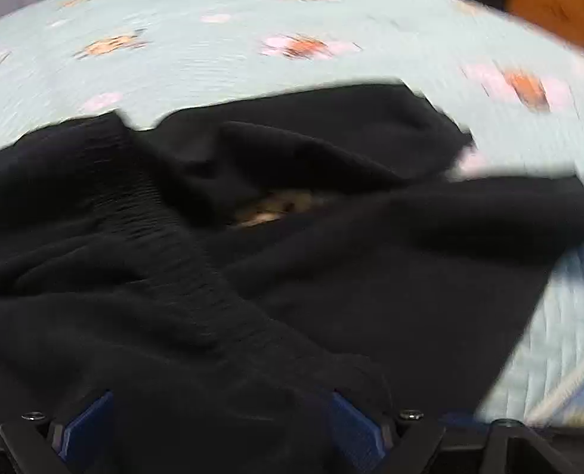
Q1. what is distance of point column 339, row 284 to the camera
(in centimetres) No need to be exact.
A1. Roughly 28 cm from the viewpoint.

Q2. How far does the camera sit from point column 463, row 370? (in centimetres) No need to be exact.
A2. It's 23 cm away.

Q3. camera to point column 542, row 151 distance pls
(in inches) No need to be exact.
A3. 17 in or so.

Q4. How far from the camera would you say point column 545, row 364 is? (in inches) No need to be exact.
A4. Roughly 10 in from the viewpoint.

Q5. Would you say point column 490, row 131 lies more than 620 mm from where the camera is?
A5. No.

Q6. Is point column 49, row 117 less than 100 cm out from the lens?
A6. Yes.

